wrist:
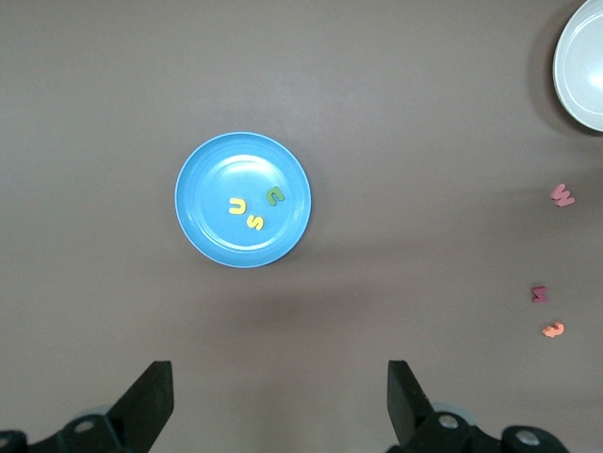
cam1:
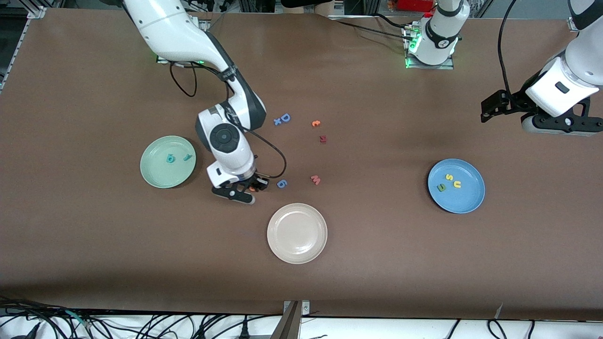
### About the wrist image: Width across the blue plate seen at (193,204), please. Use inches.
7.8

